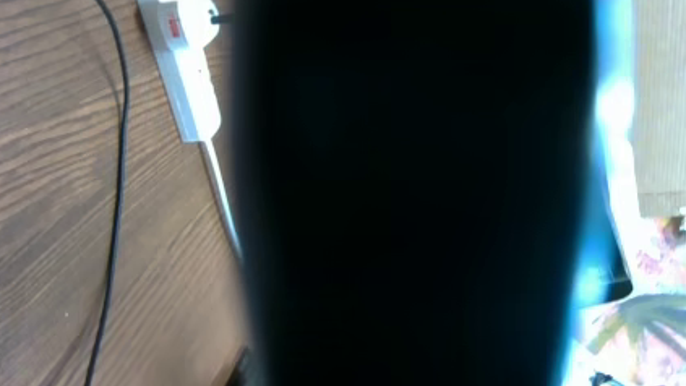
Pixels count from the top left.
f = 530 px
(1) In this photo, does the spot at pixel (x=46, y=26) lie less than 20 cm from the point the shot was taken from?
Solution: no
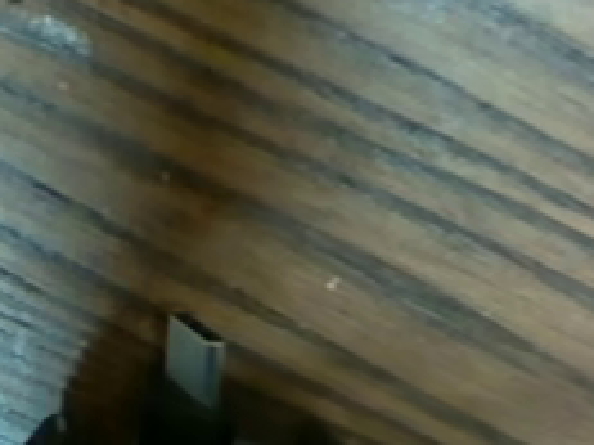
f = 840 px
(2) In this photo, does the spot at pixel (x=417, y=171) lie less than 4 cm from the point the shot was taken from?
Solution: no
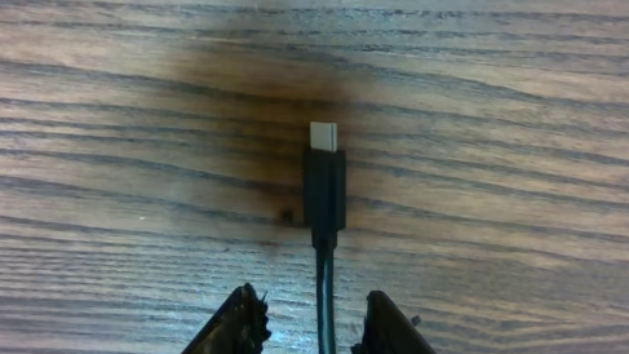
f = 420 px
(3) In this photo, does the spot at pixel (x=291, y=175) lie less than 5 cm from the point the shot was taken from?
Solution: no
